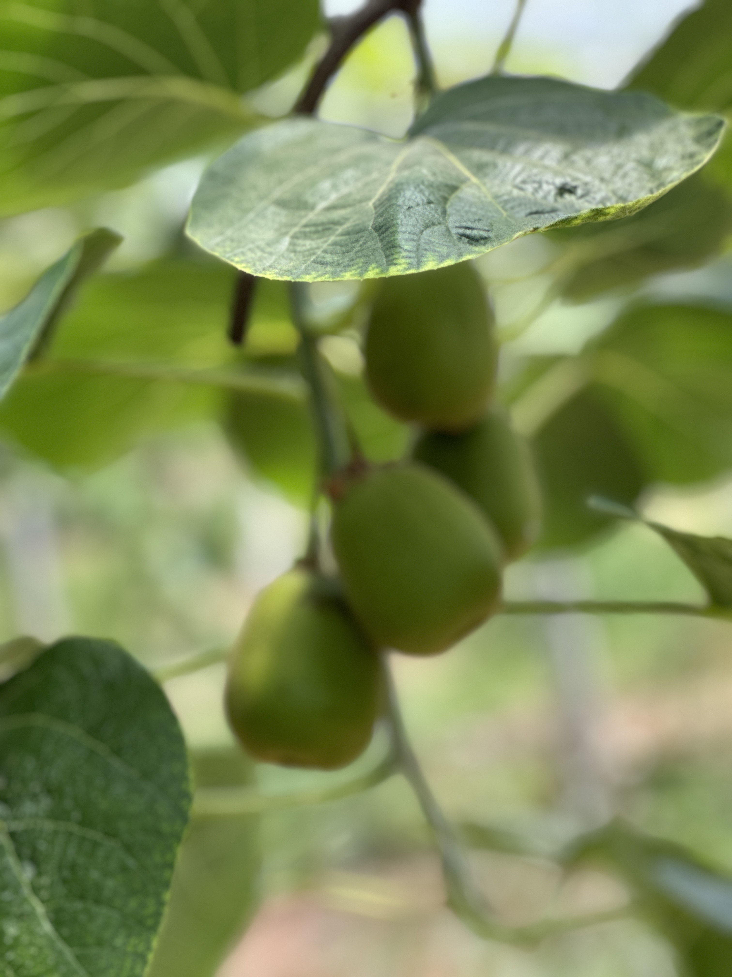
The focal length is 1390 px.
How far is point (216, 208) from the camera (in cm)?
35.4
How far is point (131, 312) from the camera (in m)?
0.562
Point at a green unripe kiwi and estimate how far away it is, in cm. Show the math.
Position in the image: (301, 676)
Edge pixels: (294, 571), (309, 766)
Size in the image = √((309 − 294)² + (766 − 571)²) = 196 px
Physical size ≈ 6.0 cm
Depth = focal length × physical size ÷ size in the image = 1390 × 6.0 ÷ 196 = 42.6 cm
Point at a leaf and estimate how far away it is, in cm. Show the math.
Position in the image: (442, 181)
Edge pixels: (188, 224), (719, 130)
Size in the image = √((719 − 188)² + (224 − 130)²) = 539 px
Physical size ≈ 13.4 cm
Depth = focal length × physical size ÷ size in the image = 1390 × 13.4 ÷ 539 = 34.6 cm
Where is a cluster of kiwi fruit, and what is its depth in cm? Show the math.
Position in the image: (393, 533)
Edge pixels: (296, 764), (483, 287)
Size in the image = √((483 − 296)² + (764 − 287)²) = 512 px
Physical size ≈ 15.8 cm
Depth = focal length × physical size ÷ size in the image = 1390 × 15.8 ÷ 512 = 42.9 cm
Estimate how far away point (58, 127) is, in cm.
46.3
